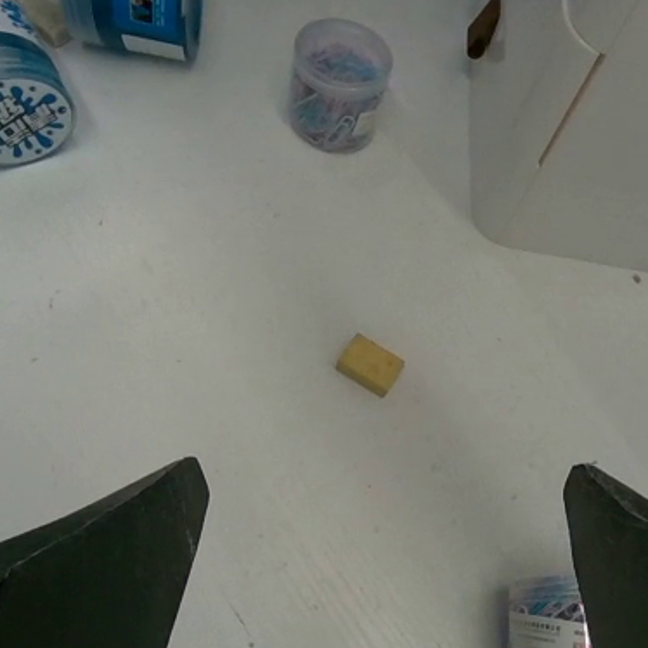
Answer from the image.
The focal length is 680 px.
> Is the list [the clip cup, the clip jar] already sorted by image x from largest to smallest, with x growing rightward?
no
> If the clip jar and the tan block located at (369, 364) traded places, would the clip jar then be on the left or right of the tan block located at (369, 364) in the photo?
left
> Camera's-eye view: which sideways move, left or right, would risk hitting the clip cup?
left
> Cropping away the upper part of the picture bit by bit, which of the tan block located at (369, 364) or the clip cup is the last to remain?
the tan block
